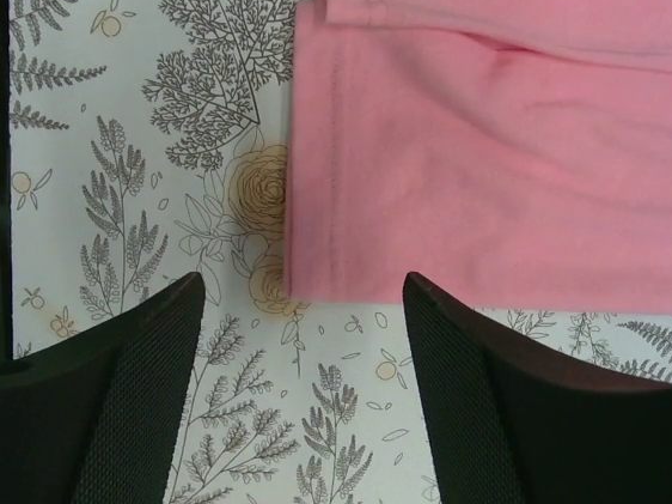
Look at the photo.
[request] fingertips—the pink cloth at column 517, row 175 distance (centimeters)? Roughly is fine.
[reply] 11 cm
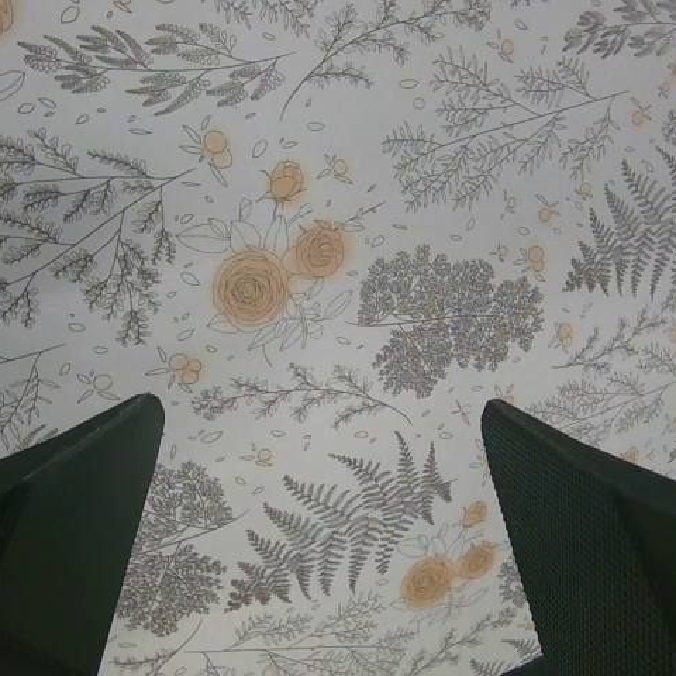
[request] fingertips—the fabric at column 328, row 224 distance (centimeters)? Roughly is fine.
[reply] 16 cm
